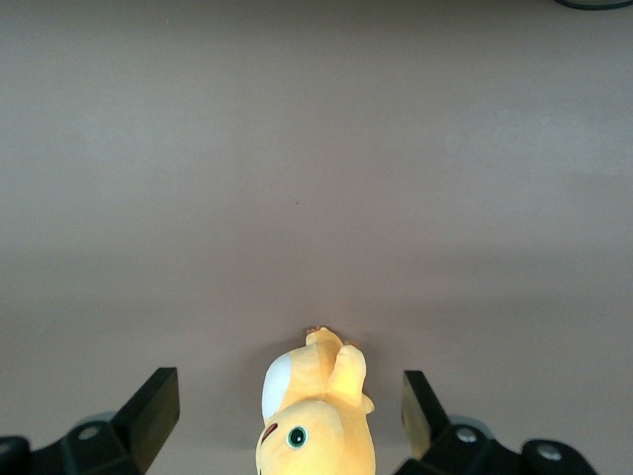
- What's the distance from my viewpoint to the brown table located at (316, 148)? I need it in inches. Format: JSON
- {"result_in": 21.0}
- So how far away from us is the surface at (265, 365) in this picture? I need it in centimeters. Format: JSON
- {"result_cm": 56.9}
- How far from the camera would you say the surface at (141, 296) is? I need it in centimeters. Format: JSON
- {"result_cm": 56.3}
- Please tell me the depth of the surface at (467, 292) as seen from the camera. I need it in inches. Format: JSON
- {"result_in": 21.8}
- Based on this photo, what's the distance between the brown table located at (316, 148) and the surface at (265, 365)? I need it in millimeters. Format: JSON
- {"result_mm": 318}
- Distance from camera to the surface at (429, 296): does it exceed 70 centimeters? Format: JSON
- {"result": false}
